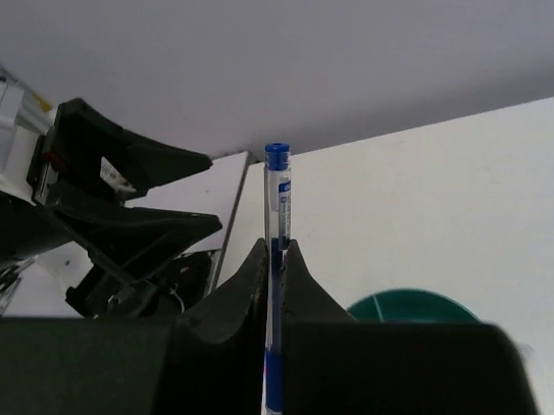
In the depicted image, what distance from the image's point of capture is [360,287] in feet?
1.48

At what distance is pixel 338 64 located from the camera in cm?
53.2

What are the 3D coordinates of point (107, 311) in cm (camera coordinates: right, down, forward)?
(-18.4, 11.3, 44.2)

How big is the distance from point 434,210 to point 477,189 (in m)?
0.05

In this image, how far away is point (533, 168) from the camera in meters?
0.43

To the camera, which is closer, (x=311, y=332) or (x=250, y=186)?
(x=311, y=332)

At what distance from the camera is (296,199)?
0.58m

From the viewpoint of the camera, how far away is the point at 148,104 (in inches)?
25.86

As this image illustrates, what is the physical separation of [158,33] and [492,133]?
455mm

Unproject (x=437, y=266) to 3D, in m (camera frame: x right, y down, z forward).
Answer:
(0.172, 0.063, 0.420)

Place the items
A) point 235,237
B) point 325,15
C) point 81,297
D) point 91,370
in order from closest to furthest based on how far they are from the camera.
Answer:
point 91,370
point 81,297
point 325,15
point 235,237

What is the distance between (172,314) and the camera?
0.51m

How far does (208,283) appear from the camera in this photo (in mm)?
569

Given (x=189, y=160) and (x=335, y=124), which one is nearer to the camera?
(x=189, y=160)

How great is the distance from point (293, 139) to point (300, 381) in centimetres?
64.4

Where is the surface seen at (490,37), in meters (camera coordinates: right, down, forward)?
(0.257, -0.205, 0.463)

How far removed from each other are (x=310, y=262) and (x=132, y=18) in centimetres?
39.9

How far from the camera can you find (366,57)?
51.6cm

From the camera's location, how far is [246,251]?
572 mm

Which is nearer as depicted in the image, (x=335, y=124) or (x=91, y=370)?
(x=91, y=370)

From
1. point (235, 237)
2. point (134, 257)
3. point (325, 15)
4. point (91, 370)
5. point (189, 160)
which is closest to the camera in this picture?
point (91, 370)

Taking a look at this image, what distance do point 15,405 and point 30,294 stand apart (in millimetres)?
905

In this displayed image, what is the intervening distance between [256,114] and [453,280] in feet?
1.26
